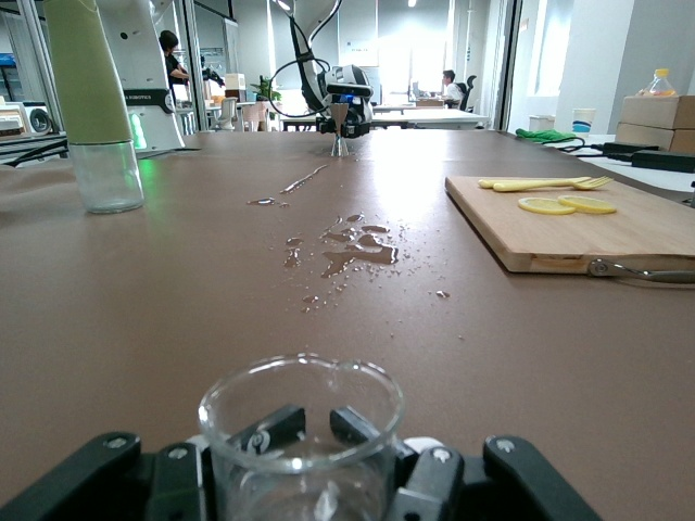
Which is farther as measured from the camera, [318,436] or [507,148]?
[507,148]

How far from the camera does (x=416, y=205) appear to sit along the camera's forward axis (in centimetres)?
53.1

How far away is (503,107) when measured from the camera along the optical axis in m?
1.576

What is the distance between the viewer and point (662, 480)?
0.498ft

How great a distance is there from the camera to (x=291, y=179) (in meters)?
0.708

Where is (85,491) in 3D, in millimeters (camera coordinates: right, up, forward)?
(-57, -49, 89)

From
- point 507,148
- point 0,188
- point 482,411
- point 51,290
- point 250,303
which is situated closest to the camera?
point 482,411

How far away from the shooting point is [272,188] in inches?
25.33

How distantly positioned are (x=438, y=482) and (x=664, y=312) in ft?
0.809

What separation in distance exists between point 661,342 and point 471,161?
2.282 feet

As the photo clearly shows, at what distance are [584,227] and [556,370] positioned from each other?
218mm

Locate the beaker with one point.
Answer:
(299,460)

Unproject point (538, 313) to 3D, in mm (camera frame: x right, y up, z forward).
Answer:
(121, -33, 269)

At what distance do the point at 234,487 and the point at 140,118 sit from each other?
1.064 meters

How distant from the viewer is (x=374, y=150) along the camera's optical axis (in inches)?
41.48

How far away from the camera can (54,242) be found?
1.360 feet

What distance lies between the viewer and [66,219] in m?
0.495

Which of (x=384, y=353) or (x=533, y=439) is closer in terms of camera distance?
(x=533, y=439)
